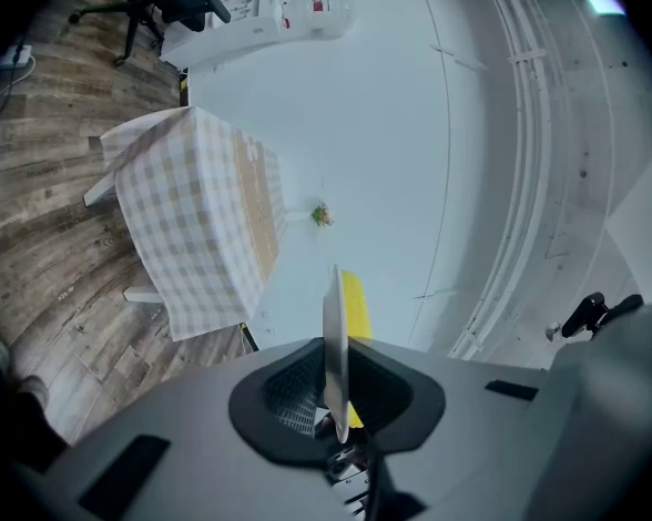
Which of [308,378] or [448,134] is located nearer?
[308,378]

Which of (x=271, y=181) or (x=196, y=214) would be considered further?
(x=271, y=181)

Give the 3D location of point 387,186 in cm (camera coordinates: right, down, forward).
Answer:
(49.5, -59.7, 123.5)

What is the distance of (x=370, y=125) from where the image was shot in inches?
40.29

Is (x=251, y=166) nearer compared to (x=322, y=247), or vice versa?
(x=251, y=166)

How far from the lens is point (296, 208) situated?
127.3 cm

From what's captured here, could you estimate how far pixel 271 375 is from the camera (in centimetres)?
6.3

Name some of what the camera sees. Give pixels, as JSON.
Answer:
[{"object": "corn", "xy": [354, 305]}, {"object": "plate", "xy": [333, 333]}]

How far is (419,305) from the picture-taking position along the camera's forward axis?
1.86 m

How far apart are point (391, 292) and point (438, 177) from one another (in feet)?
3.99

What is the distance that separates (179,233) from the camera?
366 mm

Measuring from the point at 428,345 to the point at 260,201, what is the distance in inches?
120.64

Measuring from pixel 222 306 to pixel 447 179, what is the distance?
1834mm

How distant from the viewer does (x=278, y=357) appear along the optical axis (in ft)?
0.26

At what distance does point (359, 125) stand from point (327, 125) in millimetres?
240

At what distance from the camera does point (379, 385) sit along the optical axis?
6.7 centimetres

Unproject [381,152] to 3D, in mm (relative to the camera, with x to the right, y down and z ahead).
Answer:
(428, -834, 1114)

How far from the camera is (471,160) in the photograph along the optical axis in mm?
1132
